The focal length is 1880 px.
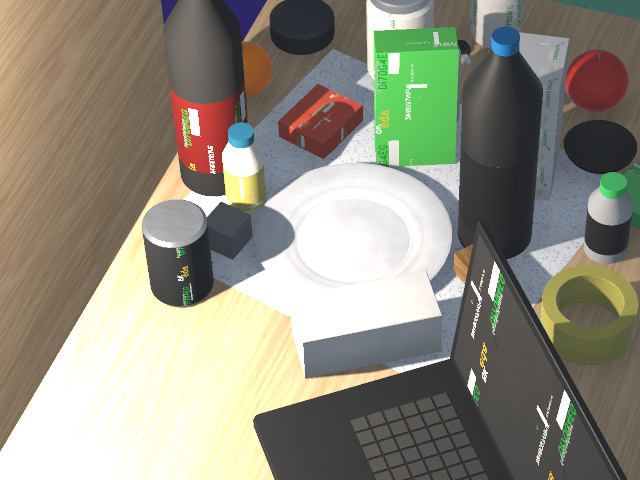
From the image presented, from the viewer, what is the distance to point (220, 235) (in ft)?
7.215

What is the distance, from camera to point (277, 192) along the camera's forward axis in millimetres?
2272

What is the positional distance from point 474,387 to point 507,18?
1.924 feet

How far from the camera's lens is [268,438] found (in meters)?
2.029

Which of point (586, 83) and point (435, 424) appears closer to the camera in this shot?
point (435, 424)

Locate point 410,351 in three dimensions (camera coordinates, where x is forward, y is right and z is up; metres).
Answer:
(2.105, 0.101, -0.125)

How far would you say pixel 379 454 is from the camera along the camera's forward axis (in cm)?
201.0

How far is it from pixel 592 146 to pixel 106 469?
0.736 meters

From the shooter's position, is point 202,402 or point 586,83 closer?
point 202,402

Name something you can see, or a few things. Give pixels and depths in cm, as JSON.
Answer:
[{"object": "box", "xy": [415, 96], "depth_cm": 222.9}]

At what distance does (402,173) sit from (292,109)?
169 millimetres

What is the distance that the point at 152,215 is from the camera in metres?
2.122

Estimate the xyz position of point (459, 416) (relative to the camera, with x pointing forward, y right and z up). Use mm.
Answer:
(2042, 151, -191)

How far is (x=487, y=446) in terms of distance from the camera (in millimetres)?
2014

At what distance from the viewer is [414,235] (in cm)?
223.0

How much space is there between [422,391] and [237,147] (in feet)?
1.197

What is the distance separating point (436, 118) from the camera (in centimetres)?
225.7
